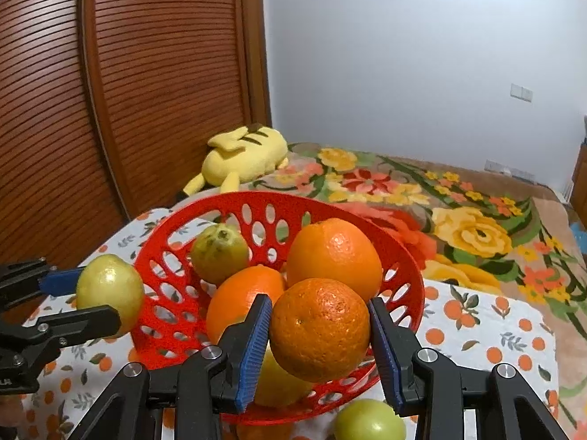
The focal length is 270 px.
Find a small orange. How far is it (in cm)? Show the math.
Pixel: (331, 248)
Opposite edges: (290, 248), (381, 265)
Size in pixels = √((381 − 290)² + (265 − 248)²) = 93 px
Real size ≈ 7.4 cm
Depth = focal length × real size / size in pixels = 270 × 7.4 / 93 = 21.5 cm
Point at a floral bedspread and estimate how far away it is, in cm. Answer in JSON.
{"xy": [474, 230], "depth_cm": 83.2}
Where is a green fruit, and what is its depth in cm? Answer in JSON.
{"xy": [220, 250], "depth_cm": 22.6}
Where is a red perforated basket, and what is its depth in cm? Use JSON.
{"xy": [169, 332], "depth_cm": 20.0}
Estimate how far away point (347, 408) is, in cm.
16.8
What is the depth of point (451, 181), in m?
1.102
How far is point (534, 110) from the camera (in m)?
1.300
